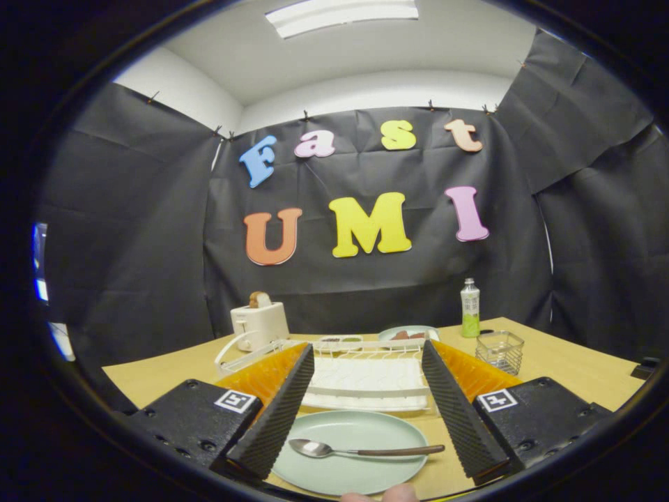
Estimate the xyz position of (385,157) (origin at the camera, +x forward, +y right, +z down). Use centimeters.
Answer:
(108.1, 25.5, -57.7)

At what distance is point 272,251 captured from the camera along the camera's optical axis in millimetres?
1078

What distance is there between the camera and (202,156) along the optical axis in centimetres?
111.2

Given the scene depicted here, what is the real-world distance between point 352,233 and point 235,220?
651mm

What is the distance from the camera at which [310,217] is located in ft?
3.55

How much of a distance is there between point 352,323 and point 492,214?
90.3cm

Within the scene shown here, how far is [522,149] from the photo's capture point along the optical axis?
788 millimetres

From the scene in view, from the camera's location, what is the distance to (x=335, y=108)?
1.29 meters

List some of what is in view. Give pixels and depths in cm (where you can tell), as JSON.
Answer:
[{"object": "spoon", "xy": [364, 450]}, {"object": "wooden worktop", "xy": [573, 362]}, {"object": "white dish rack", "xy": [364, 380], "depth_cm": 37.6}, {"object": "wire basket", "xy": [500, 351]}]

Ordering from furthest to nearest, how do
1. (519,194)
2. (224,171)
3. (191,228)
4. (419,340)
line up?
(224,171) > (191,228) > (519,194) > (419,340)

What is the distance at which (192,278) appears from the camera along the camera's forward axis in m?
1.02

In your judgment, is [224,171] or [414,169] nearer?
[414,169]

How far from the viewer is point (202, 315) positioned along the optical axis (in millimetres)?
1011

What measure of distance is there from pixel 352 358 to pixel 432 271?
579 millimetres

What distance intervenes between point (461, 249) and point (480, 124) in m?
0.99

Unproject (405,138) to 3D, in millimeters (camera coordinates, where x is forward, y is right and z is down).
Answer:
(1082, 374, -743)

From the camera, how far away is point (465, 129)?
1.00 metres

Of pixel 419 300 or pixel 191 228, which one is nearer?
pixel 419 300
